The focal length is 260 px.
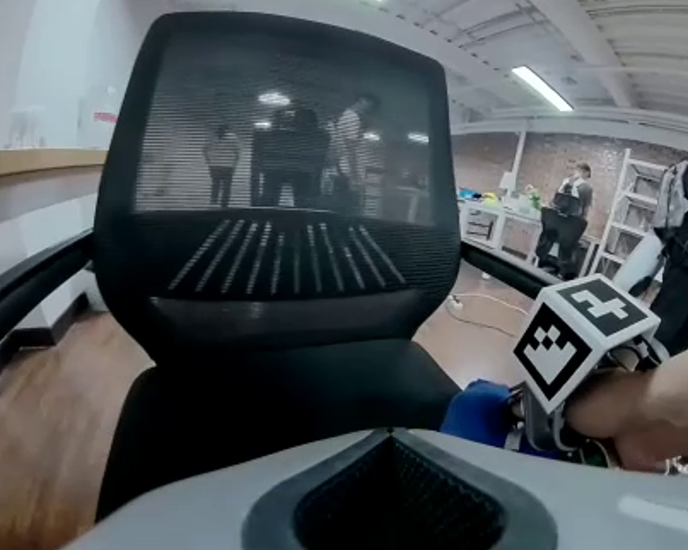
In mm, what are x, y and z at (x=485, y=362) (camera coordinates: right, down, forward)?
(712, 439, 1125)

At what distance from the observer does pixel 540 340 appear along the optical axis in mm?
144

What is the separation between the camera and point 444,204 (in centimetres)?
37.2

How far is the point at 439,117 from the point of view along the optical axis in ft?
1.249

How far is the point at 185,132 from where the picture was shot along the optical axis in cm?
28.3

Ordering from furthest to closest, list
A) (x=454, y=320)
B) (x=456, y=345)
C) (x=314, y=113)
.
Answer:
(x=454, y=320)
(x=456, y=345)
(x=314, y=113)

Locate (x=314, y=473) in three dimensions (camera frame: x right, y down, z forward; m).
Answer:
(-0.011, 0.062, 0.068)

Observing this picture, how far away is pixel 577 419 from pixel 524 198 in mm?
3159

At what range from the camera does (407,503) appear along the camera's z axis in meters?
0.077

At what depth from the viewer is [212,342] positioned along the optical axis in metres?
0.352

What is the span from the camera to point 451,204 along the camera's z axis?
0.373 meters

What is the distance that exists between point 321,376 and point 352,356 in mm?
69

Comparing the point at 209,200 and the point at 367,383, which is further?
the point at 367,383

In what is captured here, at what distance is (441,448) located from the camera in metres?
0.078

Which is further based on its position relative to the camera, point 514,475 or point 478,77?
point 478,77

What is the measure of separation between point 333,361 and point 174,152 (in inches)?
14.14

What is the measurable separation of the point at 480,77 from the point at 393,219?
478.2 cm

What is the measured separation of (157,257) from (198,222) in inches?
2.41

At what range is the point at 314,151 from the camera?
0.338 meters

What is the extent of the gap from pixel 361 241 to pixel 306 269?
8.4 centimetres

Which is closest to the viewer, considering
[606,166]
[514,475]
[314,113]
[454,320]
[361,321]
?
[514,475]

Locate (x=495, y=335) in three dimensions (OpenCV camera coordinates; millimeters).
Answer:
(934, 363, 1384)

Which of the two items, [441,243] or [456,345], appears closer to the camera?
[441,243]
